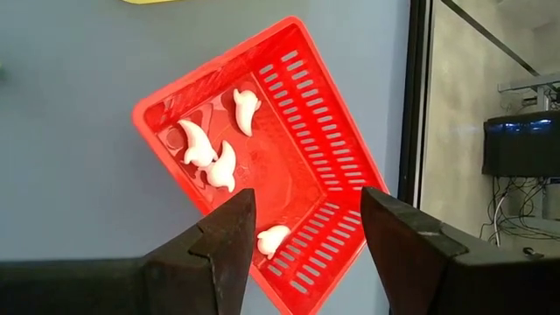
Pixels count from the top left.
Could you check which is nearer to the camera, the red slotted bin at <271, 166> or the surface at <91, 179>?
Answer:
The surface at <91, 179> is nearer.
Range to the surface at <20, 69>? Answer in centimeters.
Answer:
Somewhere near 14.2 cm.
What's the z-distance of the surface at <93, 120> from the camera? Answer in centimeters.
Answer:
About 15.8 cm from the camera.
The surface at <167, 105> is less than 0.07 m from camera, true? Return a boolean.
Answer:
false
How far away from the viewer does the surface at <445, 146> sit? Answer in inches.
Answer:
Roughly 70.4 in from the viewpoint.
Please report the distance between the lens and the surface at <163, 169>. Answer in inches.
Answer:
It's about 7.0 in away.
